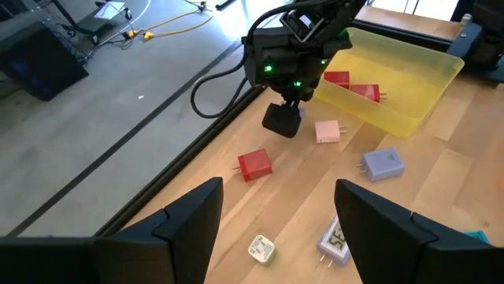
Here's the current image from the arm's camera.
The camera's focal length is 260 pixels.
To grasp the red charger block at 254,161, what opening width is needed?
Probably around 5.4 cm.

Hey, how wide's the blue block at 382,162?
I'd say 5.8 cm.

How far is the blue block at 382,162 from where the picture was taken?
Estimated at 42.8 cm.

